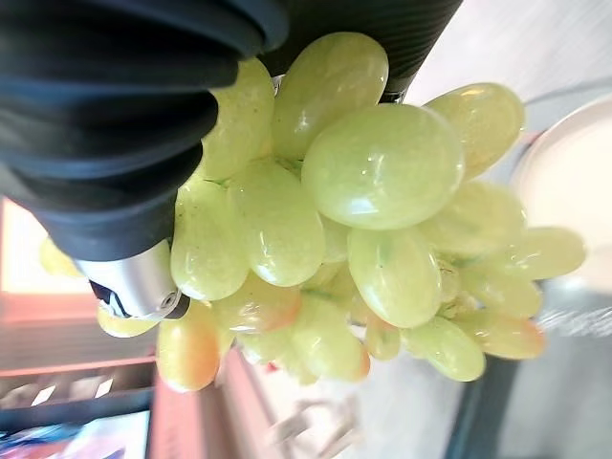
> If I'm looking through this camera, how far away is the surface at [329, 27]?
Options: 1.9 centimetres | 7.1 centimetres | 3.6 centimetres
7.1 centimetres
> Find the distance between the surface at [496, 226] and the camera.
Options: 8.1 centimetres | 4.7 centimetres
8.1 centimetres
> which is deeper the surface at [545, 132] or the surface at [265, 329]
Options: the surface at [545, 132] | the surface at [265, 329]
the surface at [545, 132]
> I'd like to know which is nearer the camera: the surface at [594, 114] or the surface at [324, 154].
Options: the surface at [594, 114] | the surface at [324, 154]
the surface at [324, 154]
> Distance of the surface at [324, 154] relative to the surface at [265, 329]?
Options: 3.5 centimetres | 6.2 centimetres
6.2 centimetres
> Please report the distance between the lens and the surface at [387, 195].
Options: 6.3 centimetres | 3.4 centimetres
6.3 centimetres
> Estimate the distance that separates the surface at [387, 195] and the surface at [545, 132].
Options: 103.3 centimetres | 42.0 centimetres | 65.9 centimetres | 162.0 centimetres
42.0 centimetres
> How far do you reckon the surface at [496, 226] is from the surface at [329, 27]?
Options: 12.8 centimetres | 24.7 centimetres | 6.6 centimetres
6.6 centimetres
